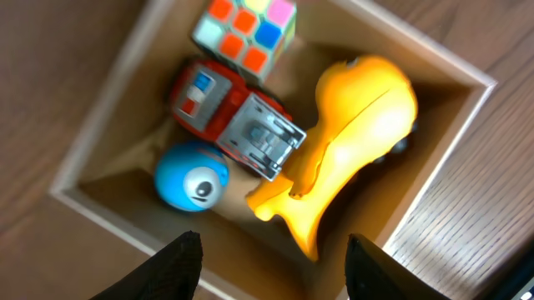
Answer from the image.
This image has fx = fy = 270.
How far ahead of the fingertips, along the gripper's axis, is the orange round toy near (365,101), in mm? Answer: 88 millimetres
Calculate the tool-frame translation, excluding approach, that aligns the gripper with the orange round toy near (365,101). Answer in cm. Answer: 5.9 centimetres right, then 2.7 centimetres up
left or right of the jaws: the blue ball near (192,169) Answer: left
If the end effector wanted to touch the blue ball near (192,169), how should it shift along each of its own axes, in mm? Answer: 56 millimetres left, then 28 millimetres down, then 101 millimetres forward
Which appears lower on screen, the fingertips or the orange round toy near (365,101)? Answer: the fingertips
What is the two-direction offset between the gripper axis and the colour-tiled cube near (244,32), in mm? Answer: 17 millimetres left, then 63 millimetres up
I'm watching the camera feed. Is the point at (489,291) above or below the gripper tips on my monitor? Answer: below
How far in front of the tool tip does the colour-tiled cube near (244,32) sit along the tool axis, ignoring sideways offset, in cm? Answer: 13.6 centimetres
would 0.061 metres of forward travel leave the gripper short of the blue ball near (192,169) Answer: yes
